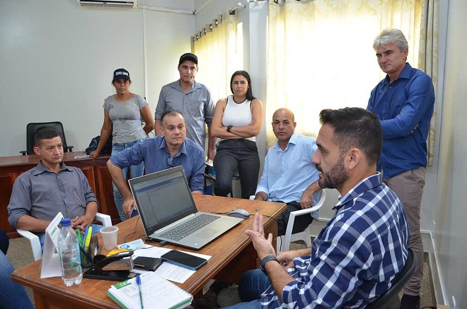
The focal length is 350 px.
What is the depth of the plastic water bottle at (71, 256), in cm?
116.9
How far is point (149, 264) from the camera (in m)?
1.253
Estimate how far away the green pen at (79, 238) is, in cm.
130.6
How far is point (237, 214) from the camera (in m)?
1.799
